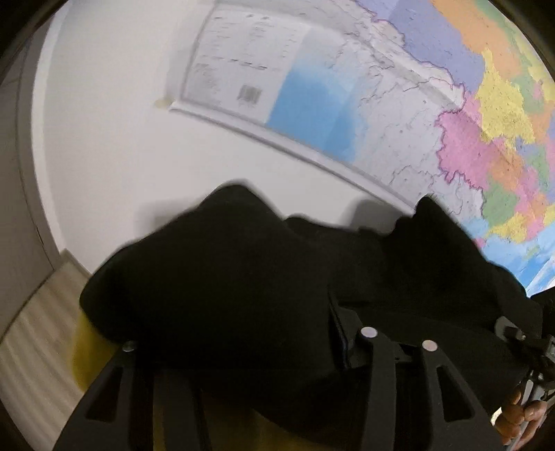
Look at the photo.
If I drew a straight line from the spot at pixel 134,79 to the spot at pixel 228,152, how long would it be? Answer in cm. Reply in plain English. Straight line: 20.9 cm.
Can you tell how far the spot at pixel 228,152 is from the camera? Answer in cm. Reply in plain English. 23.8 cm.
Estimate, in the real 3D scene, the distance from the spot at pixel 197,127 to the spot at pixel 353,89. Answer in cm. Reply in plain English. Just about 18.4 cm.
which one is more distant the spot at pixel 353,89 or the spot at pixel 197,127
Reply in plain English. I'd go with the spot at pixel 197,127.
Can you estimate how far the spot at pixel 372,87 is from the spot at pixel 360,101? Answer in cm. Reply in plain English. About 2.1 cm apart.
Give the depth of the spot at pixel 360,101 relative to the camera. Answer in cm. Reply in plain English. About 16.6 cm from the camera.
